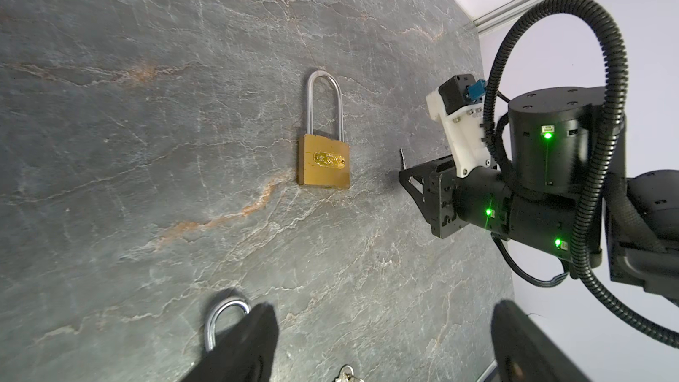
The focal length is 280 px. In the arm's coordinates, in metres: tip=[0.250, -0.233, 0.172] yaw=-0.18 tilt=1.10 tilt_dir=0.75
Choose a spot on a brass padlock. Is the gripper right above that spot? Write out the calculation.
Brass padlock: at (321, 152)
Going straight down, the gripper lands at: (194, 292)
Gap right in the image ≈ 0.082 m
Gap up in the image ≈ 0.112 m
Image right, in the arm's axes = (cos(yaw), sin(yaw)) = (cos(-0.18), sin(-0.18)) = (0.984, -0.179)
Image up, in the arm's axes = (-sin(yaw), cos(yaw)) = (0.179, 0.984)
Move = gap right × image right + gap up × image up = 0.082 × (0.984, -0.179) + 0.112 × (0.179, 0.984) = (0.101, 0.096) m
Target = tip + move = (0.250, -0.233) + (0.101, 0.096) = (0.351, -0.137) m
Length of the move = √(0.101² + 0.096²) = 0.139 m
Lined up (within 0.02 m)? 0.139 ≥ 0.02, so no
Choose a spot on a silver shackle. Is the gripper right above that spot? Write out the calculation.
Silver shackle: at (316, 74)
Going straight down, the gripper lands at: (194, 292)
Gap right in the image ≈ 0.078 m
Gap up in the image ≈ 0.194 m
Image right, in the arm's axes = (cos(yaw), sin(yaw)) = (cos(-0.18), sin(-0.18)) = (0.984, -0.179)
Image up, in the arm's axes = (-sin(yaw), cos(yaw)) = (0.179, 0.984)
Move = gap right × image right + gap up × image up = 0.078 × (0.984, -0.179) + 0.194 × (0.179, 0.984) = (0.111, 0.177) m
Target = tip + move = (0.250, -0.233) + (0.111, 0.177) = (0.361, -0.056) m
Length of the move = √(0.111² + 0.177²) = 0.209 m
Lined up (within 0.02 m)? 0.209 ≥ 0.02, so no
